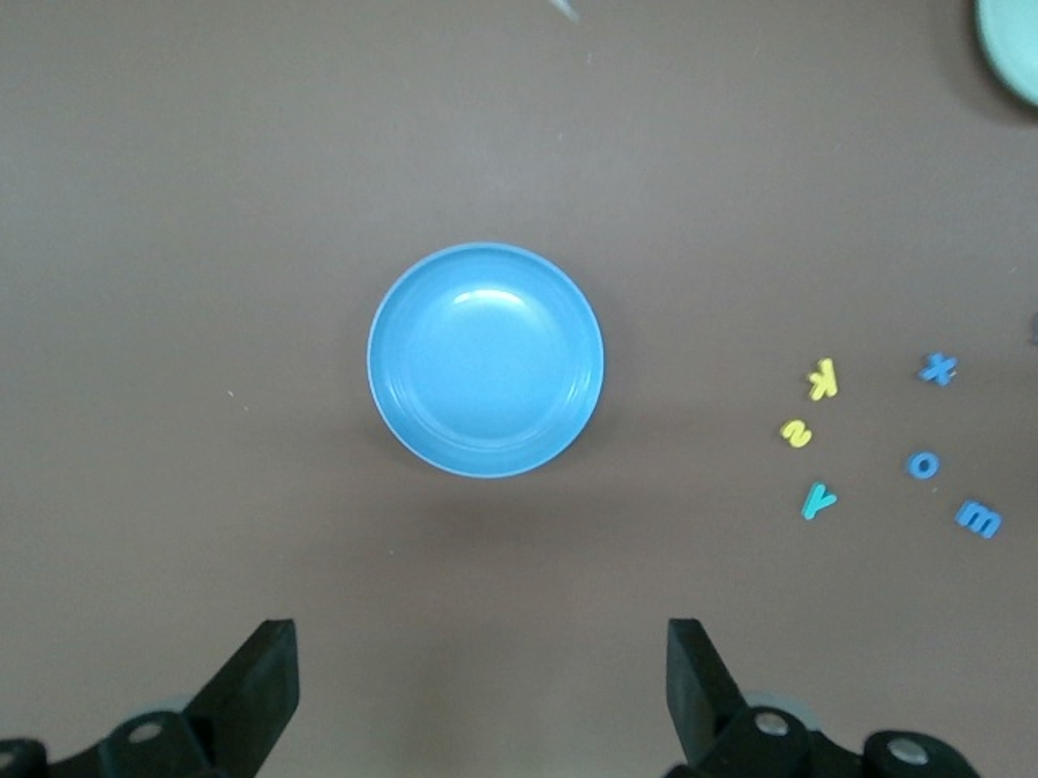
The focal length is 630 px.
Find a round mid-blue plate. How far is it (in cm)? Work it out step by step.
Position in the image: (484, 344)
Edges: (368, 360), (602, 360)
Size in the image = 602 - 368 = 234 px
Actual size ~ 19.6 cm
Distance from the camera = focal length * actual size / size in the image = 630 * 19.6 / 234 = 52.8 cm
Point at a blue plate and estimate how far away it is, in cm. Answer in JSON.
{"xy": [1007, 36], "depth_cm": 50.7}
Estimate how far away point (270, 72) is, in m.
0.509
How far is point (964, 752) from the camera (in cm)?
62.0
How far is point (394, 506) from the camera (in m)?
0.573
